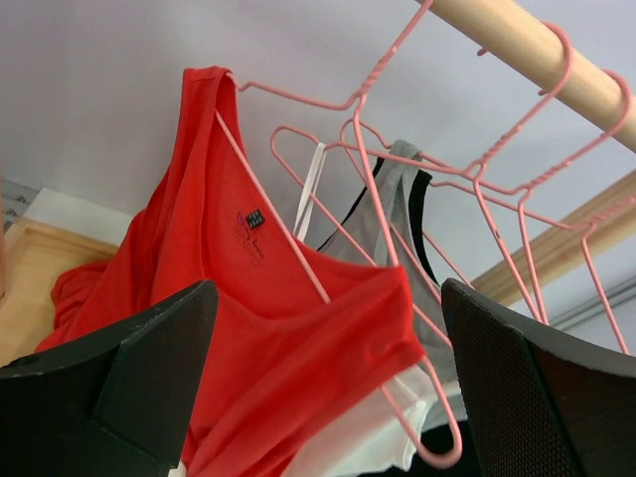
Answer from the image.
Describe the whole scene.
Several pink hangers hang from a round wooden rod in front of a pale wall, and the view is tilted. A red garment is draped over the nearest hanger, with a grey and black garment behind it. Two dark gripper fingers reach in from the lower corners, and a light wooden surface is visible at the left.

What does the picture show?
Pink hangers hang from a wooden rod, with red and grey garments on them, seen between two black gripper fingers.

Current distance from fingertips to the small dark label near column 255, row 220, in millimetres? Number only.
217

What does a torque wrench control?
How tightly a fastener is turned.

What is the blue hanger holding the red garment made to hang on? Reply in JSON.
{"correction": "the hanger is pink, not blue", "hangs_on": "a wooden rod"}

